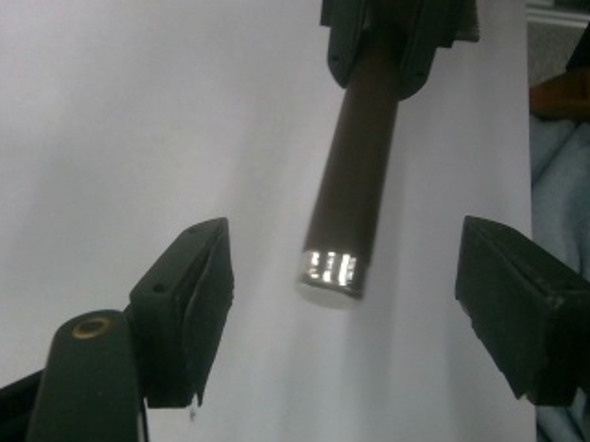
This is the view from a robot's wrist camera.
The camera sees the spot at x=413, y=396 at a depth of 0.163 metres.
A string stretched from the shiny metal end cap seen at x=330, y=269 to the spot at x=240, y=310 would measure 0.090 metres.
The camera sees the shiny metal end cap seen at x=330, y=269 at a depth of 0.097 metres.
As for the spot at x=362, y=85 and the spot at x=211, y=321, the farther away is the spot at x=362, y=85.
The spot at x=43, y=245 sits 0.186 metres from the camera.
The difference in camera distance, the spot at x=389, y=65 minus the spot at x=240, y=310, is -0.044 metres.
